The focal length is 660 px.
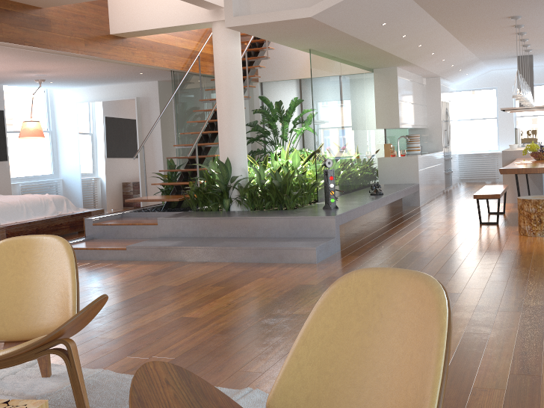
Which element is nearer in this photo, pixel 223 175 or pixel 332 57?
pixel 223 175

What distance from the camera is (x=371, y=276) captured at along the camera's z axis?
6.52ft

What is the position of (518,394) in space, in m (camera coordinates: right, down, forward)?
(1.06, 0.82, 2.81)

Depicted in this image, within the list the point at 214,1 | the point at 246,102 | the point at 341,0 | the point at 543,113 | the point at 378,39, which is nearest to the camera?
the point at 341,0

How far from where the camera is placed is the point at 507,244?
651 cm

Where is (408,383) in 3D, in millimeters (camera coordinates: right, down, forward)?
(359, 473, 1742)

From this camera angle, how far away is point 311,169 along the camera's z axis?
28.6 feet

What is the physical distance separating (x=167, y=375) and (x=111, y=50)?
275 inches

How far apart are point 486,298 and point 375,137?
258 inches

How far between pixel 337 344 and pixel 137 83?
1066 centimetres

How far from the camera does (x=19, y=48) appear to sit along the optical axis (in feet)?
23.6

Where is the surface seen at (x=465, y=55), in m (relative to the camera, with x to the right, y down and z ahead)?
(3.37, -2.58, 11.28)

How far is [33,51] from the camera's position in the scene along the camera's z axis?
789 centimetres

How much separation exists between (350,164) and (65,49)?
4.11 meters

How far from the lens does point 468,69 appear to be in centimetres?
1299

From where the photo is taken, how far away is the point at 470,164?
15.1 metres

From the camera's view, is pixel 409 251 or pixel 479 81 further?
pixel 479 81

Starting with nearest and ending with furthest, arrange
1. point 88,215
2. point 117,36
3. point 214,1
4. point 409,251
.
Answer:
1. point 409,251
2. point 214,1
3. point 117,36
4. point 88,215

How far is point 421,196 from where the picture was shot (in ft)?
35.1

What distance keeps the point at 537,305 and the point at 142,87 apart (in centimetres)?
914

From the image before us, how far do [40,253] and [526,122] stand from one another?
1341 centimetres

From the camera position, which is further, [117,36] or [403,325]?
[117,36]

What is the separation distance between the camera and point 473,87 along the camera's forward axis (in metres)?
14.9
